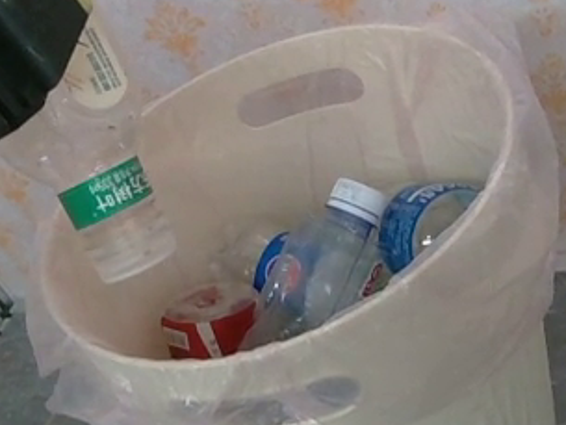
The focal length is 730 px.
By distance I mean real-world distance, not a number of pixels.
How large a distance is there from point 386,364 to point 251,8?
1.215ft

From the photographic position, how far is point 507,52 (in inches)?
14.34

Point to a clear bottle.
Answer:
(108, 195)

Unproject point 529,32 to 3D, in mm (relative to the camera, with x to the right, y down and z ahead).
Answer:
(182, -133, 545)

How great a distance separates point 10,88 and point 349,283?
21.6 centimetres

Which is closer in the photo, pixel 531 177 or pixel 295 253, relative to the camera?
pixel 531 177

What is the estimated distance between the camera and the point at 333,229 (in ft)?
1.36

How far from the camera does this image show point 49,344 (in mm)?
354

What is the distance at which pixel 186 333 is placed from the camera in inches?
17.55

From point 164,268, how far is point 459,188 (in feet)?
0.67

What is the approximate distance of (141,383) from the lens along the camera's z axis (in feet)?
1.00

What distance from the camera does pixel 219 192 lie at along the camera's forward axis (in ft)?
1.72

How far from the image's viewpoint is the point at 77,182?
31.7cm

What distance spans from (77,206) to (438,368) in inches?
6.78

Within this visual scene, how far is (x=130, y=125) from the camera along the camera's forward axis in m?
0.33

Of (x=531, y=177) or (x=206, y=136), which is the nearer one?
(x=531, y=177)

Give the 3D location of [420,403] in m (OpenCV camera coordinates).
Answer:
(0.059, 0.083, 0.318)
